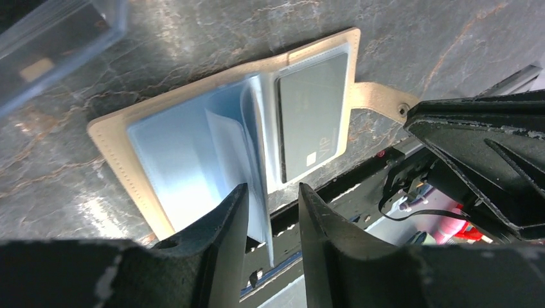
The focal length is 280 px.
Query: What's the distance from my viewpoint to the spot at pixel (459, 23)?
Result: 0.245 m
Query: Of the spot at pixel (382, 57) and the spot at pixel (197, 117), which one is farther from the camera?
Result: the spot at pixel (382, 57)
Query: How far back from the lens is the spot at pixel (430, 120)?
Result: 0.138 m
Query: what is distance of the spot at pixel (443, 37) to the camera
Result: 0.243 m
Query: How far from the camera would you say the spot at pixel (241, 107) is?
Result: 0.145 m
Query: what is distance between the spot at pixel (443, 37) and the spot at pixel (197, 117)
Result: 0.228 m
